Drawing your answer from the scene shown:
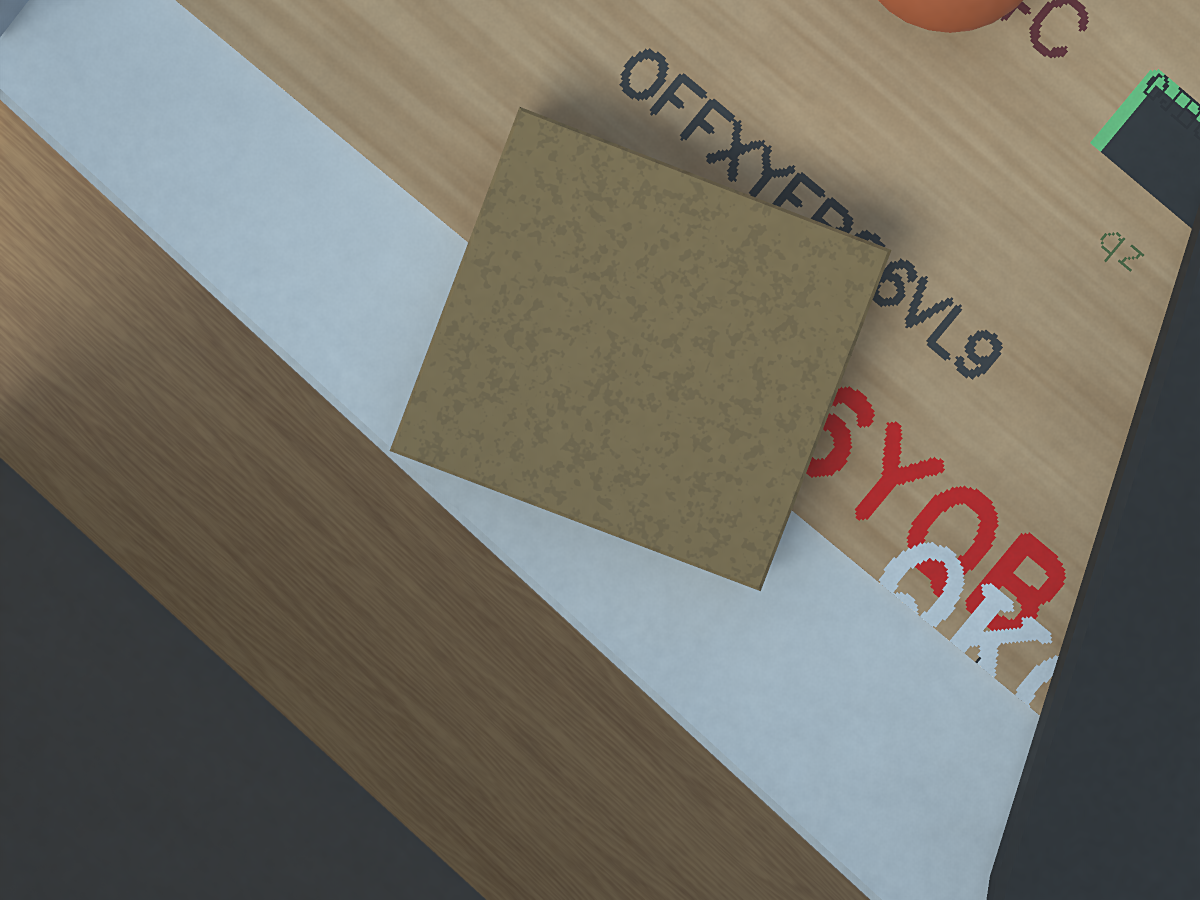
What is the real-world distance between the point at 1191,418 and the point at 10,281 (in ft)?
3.263

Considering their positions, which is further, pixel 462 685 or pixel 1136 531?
pixel 462 685

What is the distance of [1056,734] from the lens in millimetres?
427

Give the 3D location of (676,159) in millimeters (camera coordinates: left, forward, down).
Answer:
(-17, 431, -66)

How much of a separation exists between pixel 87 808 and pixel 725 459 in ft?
1.819

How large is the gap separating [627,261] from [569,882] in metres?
0.939

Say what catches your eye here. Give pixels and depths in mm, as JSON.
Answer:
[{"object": "box", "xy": [640, 349], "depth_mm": 407}]

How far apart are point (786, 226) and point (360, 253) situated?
0.321 feet

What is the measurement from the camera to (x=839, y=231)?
408mm

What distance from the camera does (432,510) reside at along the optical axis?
4.178 ft

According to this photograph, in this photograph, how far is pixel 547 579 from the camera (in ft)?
1.427

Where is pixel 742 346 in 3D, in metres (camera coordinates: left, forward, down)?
(-0.031, 0.408, -0.022)

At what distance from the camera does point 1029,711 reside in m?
0.438

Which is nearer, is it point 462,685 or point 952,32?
point 952,32

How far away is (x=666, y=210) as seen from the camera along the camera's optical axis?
406 millimetres

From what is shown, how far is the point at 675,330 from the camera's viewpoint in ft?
1.336

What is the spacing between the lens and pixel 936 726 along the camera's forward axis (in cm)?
43.8

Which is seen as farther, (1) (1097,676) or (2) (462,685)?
(2) (462,685)
